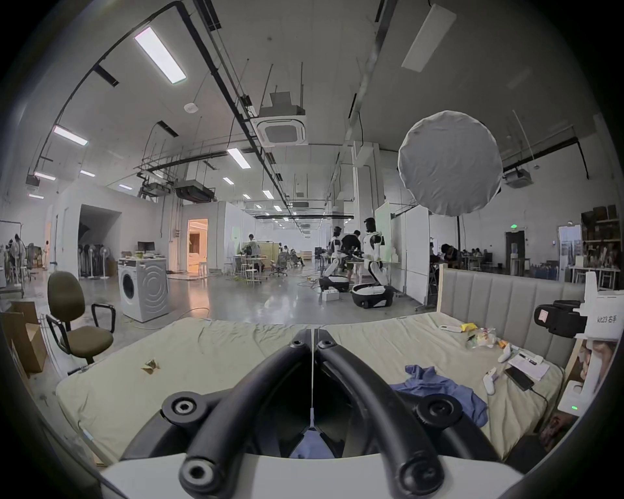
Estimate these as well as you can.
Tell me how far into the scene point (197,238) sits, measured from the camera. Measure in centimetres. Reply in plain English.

Somewhere near 686 cm.

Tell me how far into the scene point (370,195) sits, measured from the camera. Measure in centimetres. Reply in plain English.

Somewhere near 625 cm.

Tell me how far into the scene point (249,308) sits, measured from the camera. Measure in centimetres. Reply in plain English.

Somewhere near 313 cm.

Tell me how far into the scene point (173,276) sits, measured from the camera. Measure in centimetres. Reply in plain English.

Somewhere near 545 cm.

